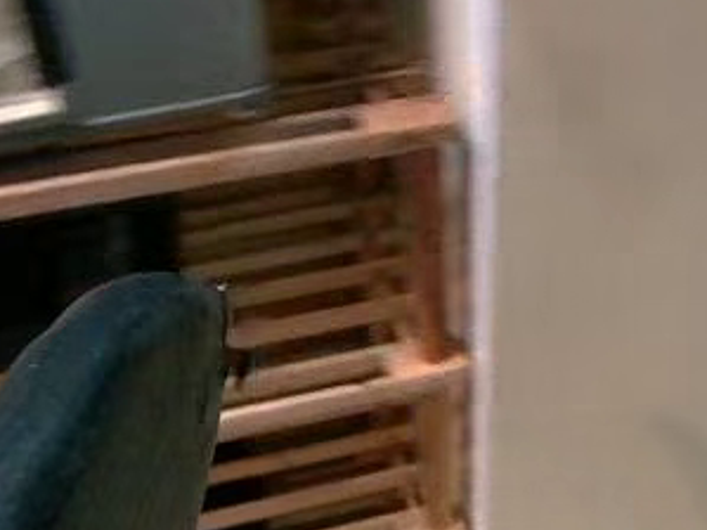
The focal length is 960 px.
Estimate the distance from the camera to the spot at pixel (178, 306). 9.0 cm
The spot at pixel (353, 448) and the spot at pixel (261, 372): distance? 15.5 cm
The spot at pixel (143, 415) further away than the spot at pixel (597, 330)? No
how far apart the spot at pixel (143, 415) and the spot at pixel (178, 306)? 1.3 cm
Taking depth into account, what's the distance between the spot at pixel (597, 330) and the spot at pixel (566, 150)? 13.4 cm
